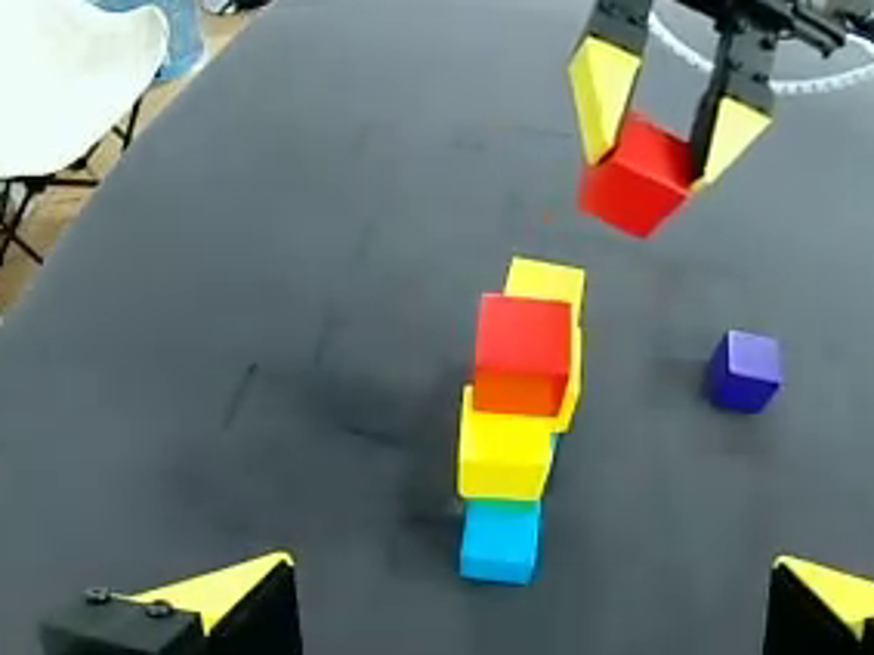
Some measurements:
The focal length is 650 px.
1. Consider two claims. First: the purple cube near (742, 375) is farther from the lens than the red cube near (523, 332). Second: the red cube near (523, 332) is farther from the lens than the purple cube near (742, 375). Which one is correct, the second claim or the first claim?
the first claim
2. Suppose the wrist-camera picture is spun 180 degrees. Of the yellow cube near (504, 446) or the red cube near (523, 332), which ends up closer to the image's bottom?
the red cube
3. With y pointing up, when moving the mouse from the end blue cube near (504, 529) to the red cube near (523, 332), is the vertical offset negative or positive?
positive
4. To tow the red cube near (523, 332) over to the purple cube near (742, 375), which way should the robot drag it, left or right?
right
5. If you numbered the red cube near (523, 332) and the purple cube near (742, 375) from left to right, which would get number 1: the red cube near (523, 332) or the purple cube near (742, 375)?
the red cube
